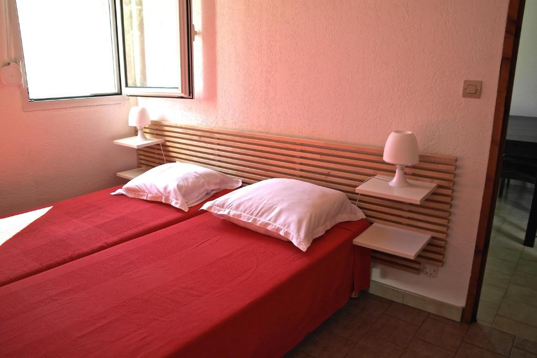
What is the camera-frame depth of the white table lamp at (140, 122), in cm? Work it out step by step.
Opposite edges: (139, 106), (139, 140)
True size across the view: about 26.2 cm
Size in pixels = 140 - 106 = 34 px
Focal length: about 440 px
Depth = focal length * true size / size in pixels = 440 * 26.2 / 34 = 339.1 cm
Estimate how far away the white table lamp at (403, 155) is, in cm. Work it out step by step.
Opposite edges: (400, 130), (400, 187)
True size across the view: about 28.6 cm
Size in pixels = 187 - 130 = 57 px
Depth = focal length * true size / size in pixels = 440 * 28.6 / 57 = 220.8 cm
